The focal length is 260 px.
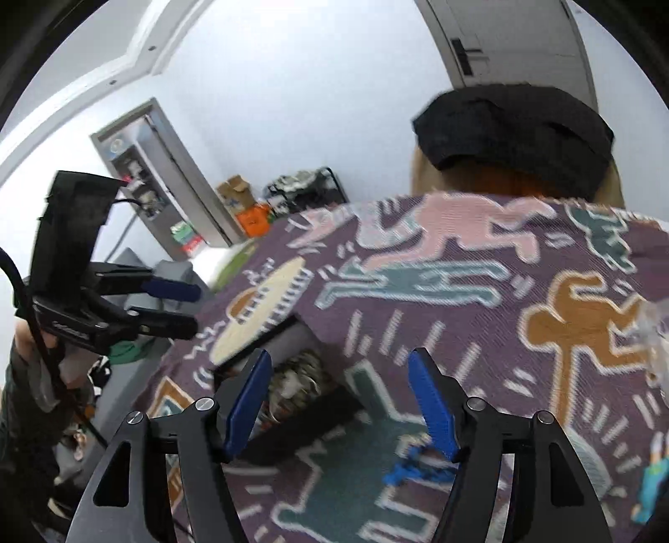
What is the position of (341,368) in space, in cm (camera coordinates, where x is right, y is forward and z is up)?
(0.3, 25.4, -8.3)

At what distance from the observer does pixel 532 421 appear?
0.06 meters

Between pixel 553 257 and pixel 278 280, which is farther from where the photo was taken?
pixel 278 280

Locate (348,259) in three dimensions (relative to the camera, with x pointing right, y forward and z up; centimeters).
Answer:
(1.5, 38.4, 4.2)

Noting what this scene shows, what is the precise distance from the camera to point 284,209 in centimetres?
210.7

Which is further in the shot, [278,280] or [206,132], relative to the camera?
[206,132]

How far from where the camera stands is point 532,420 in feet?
0.20

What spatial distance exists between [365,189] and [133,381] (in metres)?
2.08

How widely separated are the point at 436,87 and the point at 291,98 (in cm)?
99.9

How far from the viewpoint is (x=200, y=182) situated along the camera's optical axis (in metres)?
2.34

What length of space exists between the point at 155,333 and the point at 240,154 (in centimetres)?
246.5

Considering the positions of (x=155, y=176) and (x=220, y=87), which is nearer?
(x=220, y=87)

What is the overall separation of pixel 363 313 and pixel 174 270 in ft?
5.54

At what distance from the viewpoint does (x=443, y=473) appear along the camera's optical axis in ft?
0.45

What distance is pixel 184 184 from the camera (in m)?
2.35

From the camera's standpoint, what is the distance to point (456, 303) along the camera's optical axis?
249mm

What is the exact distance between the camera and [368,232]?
0.41 meters
